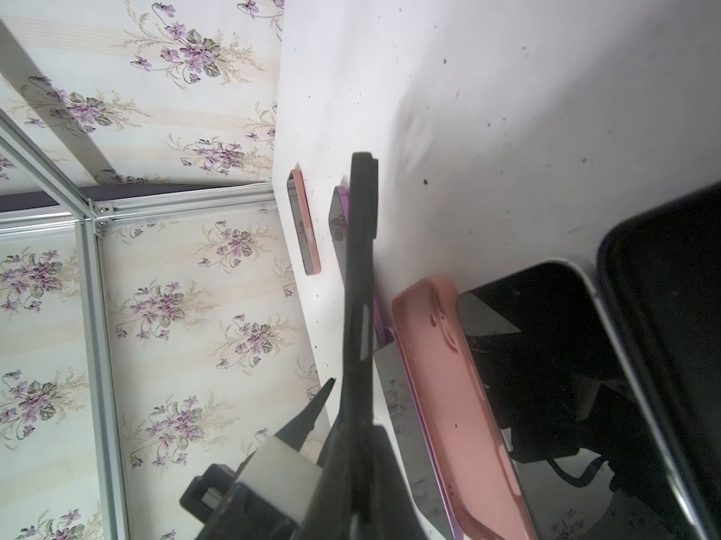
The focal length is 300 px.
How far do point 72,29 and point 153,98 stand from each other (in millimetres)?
117

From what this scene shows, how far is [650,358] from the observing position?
0.286ft

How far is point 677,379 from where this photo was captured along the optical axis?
8.3 centimetres

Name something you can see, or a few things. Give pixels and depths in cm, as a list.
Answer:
- dark slab (715,327): 7.4 cm
- silver-rimmed phone (551,350): 11.3 cm

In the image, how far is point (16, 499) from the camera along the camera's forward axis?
50.7cm

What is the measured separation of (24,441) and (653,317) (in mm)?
847

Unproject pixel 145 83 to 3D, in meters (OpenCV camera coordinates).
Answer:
(-0.336, -0.273, 0.468)

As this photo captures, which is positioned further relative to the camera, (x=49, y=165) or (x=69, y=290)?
(x=69, y=290)

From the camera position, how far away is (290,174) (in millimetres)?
463

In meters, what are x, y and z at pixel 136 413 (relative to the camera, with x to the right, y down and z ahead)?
(-0.434, 0.260, 0.585)

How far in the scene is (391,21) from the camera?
0.179 m

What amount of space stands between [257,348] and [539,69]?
685 millimetres

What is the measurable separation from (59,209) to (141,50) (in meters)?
0.387

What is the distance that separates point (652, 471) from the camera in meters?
0.092

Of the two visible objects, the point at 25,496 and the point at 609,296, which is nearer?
the point at 609,296

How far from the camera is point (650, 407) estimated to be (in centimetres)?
8.9

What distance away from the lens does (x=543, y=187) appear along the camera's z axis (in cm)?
11.4

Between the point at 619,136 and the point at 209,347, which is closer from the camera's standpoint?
the point at 619,136
